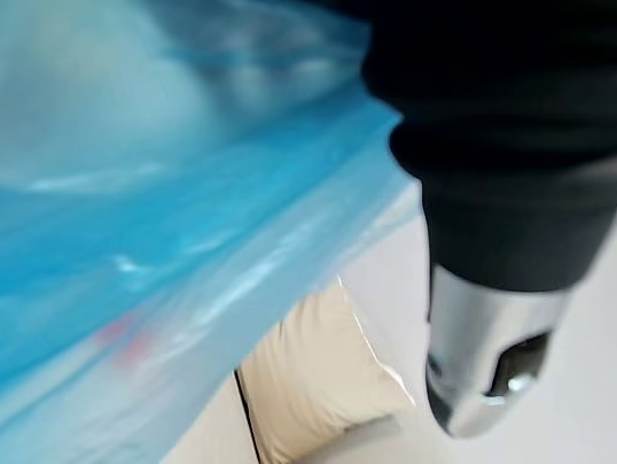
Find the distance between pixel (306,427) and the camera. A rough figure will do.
Roughly 726 millimeters.
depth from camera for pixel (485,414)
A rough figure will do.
Close to 144 millimeters.
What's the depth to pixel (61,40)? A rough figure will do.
Close to 102 millimeters.
